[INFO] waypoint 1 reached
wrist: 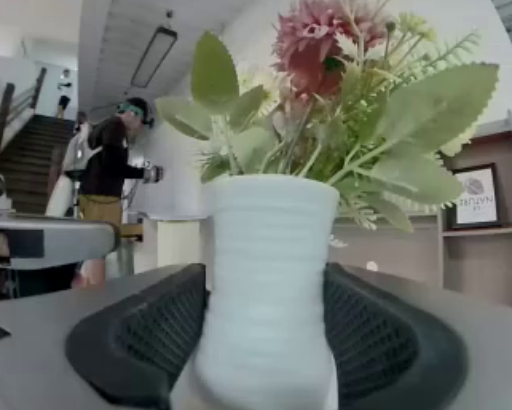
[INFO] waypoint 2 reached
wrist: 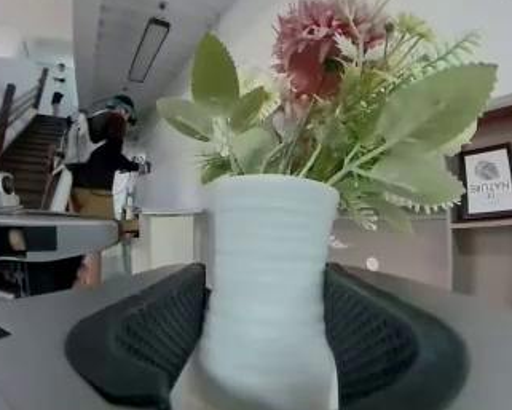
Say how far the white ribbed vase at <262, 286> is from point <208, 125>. ~75 mm
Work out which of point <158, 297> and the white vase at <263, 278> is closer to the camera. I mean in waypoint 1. point <158, 297>
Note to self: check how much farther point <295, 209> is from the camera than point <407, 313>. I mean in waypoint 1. ~31 mm
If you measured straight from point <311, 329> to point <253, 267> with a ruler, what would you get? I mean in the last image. ~37 mm
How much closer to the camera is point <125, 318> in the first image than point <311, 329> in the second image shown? 39 mm
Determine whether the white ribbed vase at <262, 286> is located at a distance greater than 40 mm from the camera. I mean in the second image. yes
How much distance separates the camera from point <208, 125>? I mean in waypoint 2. ~109 mm
